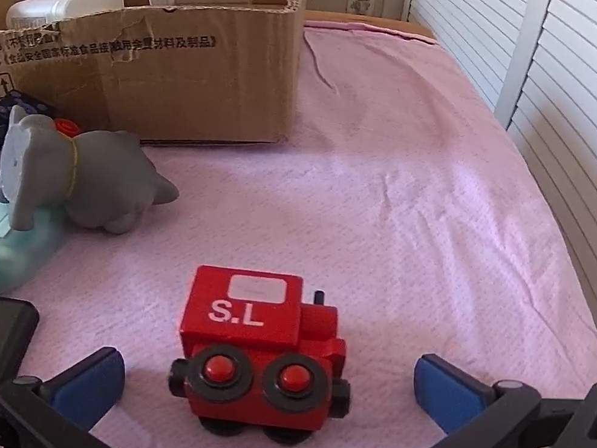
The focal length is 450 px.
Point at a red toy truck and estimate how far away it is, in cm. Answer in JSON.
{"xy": [264, 358], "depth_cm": 12.8}
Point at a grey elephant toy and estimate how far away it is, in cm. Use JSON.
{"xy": [103, 178], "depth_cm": 17.4}
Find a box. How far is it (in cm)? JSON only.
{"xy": [163, 74], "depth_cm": 20.4}
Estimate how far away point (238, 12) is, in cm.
18.0
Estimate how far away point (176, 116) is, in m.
0.222
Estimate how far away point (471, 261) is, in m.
0.188
